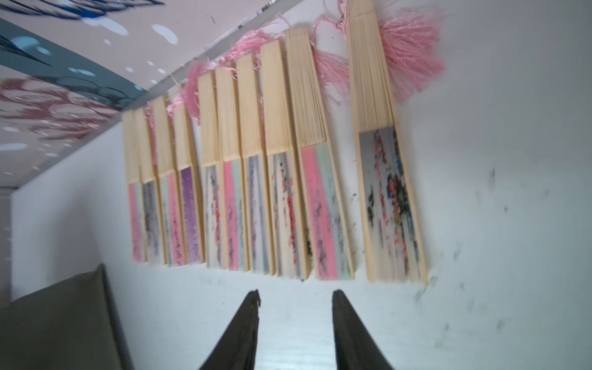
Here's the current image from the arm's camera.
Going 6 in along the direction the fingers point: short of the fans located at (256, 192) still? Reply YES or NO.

NO.

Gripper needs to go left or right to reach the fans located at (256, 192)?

The side of the gripper that the fans located at (256, 192) is on is the left.

